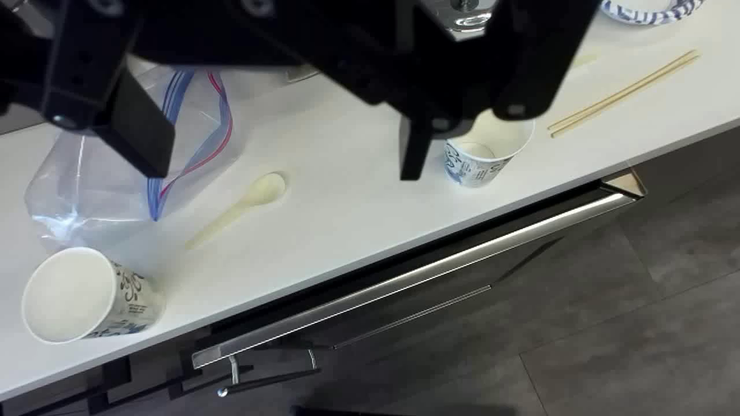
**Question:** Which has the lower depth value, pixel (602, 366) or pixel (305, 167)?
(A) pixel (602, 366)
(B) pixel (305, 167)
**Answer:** B

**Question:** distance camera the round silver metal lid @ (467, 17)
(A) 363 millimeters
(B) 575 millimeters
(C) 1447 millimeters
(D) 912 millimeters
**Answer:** B

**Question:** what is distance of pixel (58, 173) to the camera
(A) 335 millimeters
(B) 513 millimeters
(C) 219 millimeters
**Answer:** B

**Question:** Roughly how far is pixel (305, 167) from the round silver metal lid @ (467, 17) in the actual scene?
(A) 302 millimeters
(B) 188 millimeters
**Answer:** A

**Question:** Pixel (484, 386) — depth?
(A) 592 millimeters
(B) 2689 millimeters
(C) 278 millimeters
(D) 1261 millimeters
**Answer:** D

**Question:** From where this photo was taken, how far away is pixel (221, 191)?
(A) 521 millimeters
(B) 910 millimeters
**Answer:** A

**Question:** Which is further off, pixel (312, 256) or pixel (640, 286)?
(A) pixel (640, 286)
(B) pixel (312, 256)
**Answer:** A

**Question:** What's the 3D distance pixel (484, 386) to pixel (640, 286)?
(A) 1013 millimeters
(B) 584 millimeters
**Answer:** B

